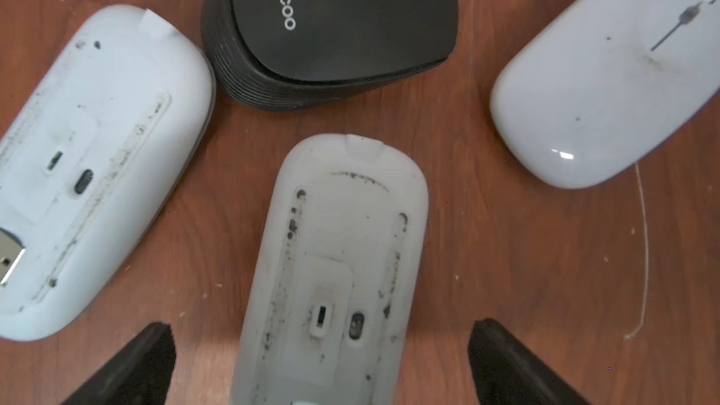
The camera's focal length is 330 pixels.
(1) how far to strafe and how far to raise or lower to aim at the white mouse located at 616,74
Solution: Move 0.109 metres right and 0.059 metres up to align with the white mouse located at 616,74.
(2) How far away along the pointing direction is the white mouse located at 616,74 from the gripper fingertips?
Solution: 0.060 metres along the approach axis.
